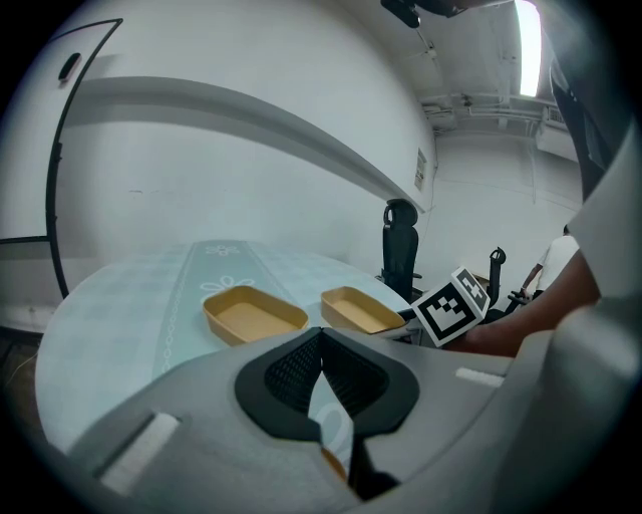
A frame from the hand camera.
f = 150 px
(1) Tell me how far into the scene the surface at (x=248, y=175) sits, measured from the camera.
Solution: roughly 745 mm
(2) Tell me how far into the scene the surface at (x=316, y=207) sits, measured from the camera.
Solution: roughly 1105 mm
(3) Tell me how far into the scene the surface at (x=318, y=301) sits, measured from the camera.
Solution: roughly 381 mm
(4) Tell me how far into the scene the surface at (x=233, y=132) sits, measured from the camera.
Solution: roughly 607 mm
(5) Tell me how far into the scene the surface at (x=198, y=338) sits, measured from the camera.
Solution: roughly 183 mm
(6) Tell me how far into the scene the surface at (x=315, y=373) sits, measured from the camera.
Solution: roughly 92 mm
